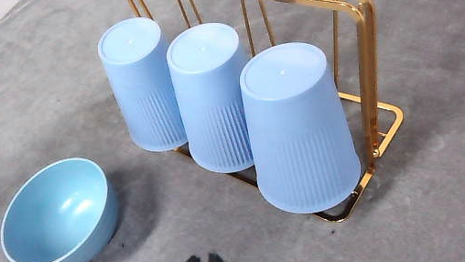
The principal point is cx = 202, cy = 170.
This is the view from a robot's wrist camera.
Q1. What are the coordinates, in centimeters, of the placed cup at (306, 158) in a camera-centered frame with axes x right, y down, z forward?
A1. (6.9, -0.8, 27.4)

